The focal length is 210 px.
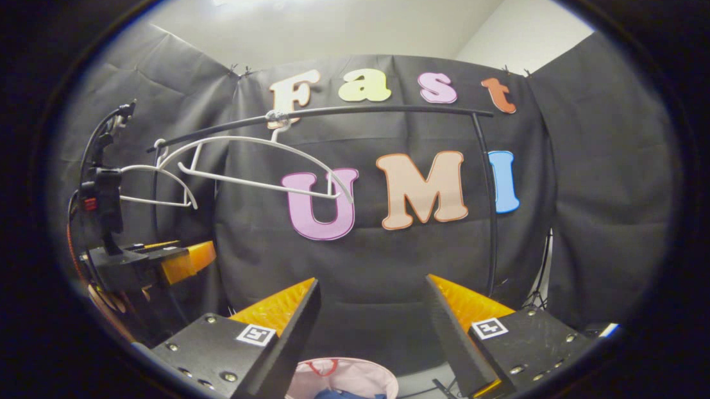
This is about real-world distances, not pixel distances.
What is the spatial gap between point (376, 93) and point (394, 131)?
235mm

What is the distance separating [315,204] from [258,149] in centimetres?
37.1

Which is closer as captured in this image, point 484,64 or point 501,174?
point 501,174

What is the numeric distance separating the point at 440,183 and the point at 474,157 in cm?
21.0

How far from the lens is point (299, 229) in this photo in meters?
0.764

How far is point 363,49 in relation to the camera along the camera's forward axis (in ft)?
4.998

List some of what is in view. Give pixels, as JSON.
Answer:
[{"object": "pink laundry hamper", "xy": [315, 376]}]

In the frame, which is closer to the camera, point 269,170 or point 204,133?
point 204,133

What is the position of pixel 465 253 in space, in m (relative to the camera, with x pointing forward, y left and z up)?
(0.690, -0.427, -0.243)

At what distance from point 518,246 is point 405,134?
0.755m

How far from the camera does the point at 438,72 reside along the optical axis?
0.779 metres

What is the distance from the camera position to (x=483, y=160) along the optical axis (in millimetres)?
401

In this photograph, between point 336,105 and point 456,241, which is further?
point 336,105

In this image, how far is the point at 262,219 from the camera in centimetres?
76.1

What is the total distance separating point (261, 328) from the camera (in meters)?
0.071

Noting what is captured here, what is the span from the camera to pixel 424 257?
0.706m

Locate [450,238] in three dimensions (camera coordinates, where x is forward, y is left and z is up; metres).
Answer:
(0.705, -0.361, -0.171)

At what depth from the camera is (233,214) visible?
72.4 centimetres
